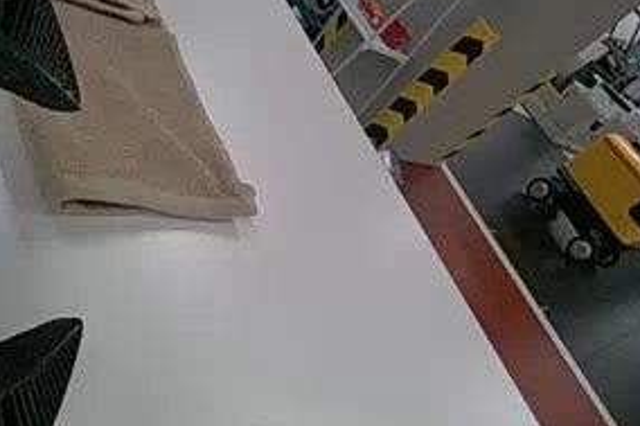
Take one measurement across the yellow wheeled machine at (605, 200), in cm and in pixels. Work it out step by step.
True size ≈ 75.6 cm
Edge pixels: (578, 155), (634, 247)
Size in the image = √((634 - 578)² + (247 - 155)²) = 108 px
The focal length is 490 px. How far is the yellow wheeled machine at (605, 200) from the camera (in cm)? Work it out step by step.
Depth = focal length × true size / size in the image = 490 × 75.6 / 108 = 343.0 cm
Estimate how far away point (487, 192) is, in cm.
349.9
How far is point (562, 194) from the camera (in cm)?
376.9
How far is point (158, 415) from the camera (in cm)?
25.4
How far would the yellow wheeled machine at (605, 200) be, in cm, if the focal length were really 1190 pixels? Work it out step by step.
Depth = focal length × true size / size in the image = 1190 × 75.6 / 108 = 833.0 cm
